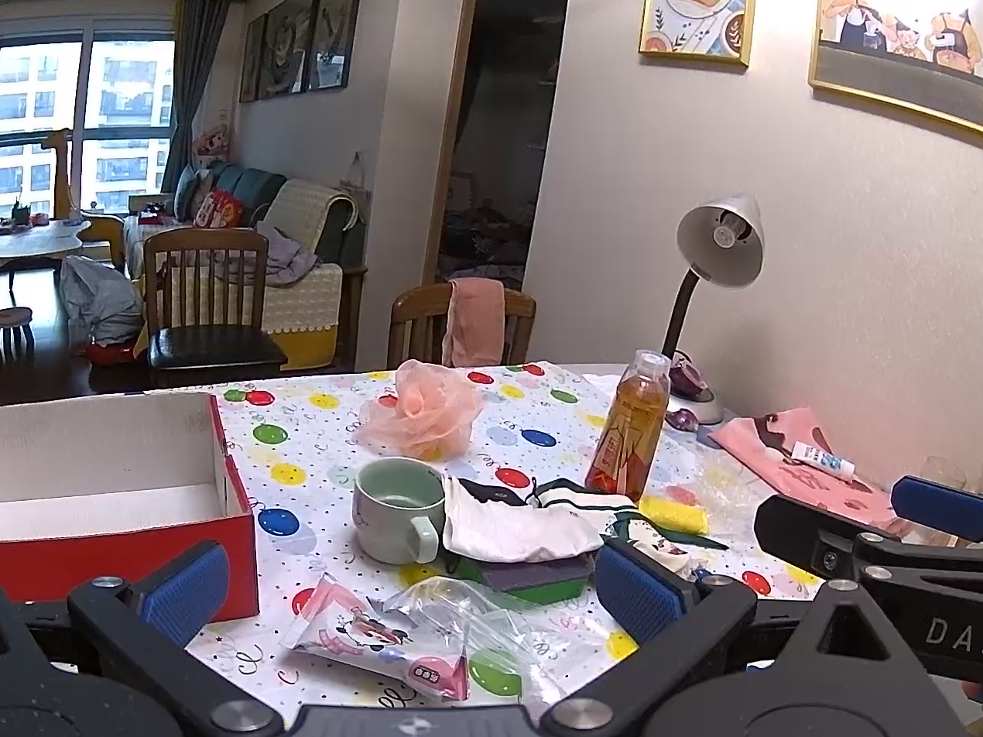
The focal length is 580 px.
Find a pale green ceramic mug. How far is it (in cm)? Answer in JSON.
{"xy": [400, 518], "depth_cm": 47.9}
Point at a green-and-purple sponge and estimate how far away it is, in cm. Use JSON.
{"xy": [536, 576], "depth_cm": 47.7}
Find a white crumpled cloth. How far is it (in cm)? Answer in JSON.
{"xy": [512, 529], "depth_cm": 51.9}
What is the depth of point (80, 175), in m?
4.014
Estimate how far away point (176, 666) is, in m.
0.069
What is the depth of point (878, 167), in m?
0.680
